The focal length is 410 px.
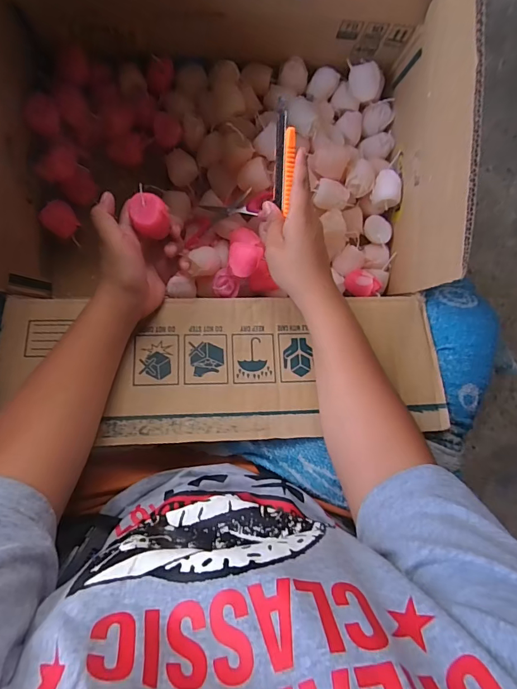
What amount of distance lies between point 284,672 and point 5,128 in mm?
519

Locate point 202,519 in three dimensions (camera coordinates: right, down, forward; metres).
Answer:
(-0.045, 0.143, 0.334)

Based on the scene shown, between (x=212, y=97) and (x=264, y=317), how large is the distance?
0.291 meters

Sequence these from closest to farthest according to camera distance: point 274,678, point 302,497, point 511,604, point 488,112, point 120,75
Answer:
point 274,678
point 511,604
point 302,497
point 120,75
point 488,112

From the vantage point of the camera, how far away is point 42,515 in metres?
0.306

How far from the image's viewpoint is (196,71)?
0.516m

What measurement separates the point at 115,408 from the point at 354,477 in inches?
9.26

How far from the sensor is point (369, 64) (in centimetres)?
49.7

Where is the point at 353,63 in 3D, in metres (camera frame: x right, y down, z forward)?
(0.118, -0.349, 0.509)

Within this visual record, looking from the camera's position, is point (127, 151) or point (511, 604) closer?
point (511, 604)

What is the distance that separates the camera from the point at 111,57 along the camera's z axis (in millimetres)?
494

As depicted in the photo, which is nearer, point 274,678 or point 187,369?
point 274,678

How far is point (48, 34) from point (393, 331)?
0.509 m

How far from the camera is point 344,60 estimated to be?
50.2cm

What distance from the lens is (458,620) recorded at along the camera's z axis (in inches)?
8.61

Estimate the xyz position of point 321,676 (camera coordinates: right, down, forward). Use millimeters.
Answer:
(29, 155, 191)

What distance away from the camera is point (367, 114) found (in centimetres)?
53.5

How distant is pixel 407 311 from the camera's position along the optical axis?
464 mm

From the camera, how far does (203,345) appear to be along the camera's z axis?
0.434 metres

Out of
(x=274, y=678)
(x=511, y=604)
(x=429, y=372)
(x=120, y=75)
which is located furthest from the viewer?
(x=120, y=75)

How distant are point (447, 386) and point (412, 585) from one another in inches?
9.69

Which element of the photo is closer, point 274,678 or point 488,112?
point 274,678

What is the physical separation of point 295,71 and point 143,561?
56.2 cm
